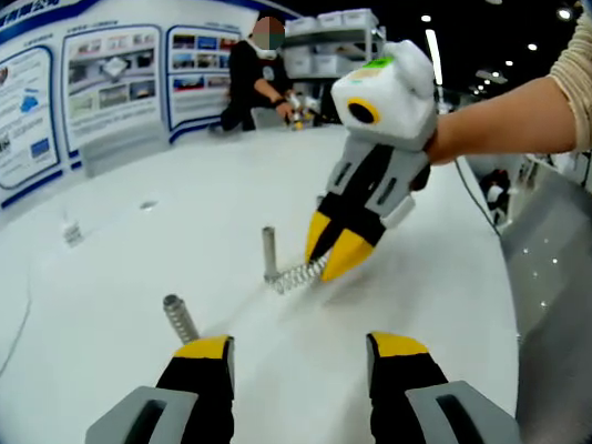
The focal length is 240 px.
Q: Would you say the spot at pixel x=414, y=112 sits under 8.6 cm away from the camera? Yes or no?
A: No
Q: Judge whether the spot at pixel x=143, y=321 lies more than 30 cm away from the camera. Yes or no?
A: No
Q: The spot at pixel x=293, y=36 and the spot at pixel x=442, y=264: which one is nearer to the camera? Tell me briefly.
A: The spot at pixel x=442, y=264, by the look of it.
Q: How far is the spot at pixel x=320, y=343 from where the picture was taken, in cm? Answer in a sentence.
A: It's roughly 16.8 cm from the lens.
Q: farther from camera: the spot at pixel x=263, y=152 or the spot at pixel x=356, y=343? Answer in a sentence.
A: It would be the spot at pixel x=263, y=152.
Q: Please give distance of the spot at pixel x=320, y=343 from the spot at pixel x=293, y=36. [cm] Tell me briefly.
A: Around 307.1 cm.
